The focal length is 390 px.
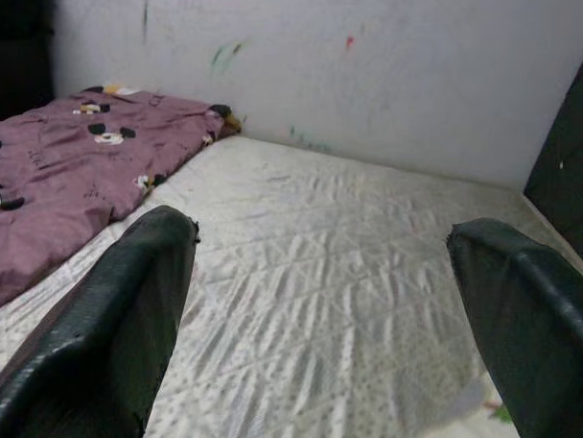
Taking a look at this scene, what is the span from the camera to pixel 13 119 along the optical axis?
1171 mm

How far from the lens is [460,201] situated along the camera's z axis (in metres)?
1.153

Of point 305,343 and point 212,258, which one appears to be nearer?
point 305,343

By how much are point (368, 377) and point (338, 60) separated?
1007 mm

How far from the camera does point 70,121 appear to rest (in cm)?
119.4

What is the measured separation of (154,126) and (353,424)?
3.525 feet

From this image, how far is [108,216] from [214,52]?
771mm

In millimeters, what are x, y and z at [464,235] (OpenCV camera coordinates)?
(42, 4, 95)

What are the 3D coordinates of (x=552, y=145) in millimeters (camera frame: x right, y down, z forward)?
(793, -223, 1170)

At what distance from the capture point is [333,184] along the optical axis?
113.7 centimetres

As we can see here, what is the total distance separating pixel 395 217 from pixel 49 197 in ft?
2.669

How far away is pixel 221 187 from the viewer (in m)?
1.023

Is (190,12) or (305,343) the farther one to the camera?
(190,12)

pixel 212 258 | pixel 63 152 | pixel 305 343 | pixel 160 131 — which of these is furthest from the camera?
pixel 160 131

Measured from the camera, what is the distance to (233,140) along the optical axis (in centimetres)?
134.5

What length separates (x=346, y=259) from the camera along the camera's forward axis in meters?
0.818

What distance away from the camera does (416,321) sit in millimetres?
688

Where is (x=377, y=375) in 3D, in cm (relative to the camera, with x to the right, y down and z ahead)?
(12.6, 22.9, 57.5)

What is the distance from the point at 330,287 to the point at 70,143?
0.840 m

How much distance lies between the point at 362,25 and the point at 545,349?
4.262ft

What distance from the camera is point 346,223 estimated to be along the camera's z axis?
0.951m

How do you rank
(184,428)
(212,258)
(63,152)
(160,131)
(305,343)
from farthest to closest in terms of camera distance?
(160,131)
(63,152)
(212,258)
(305,343)
(184,428)

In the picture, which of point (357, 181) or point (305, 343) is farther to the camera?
point (357, 181)
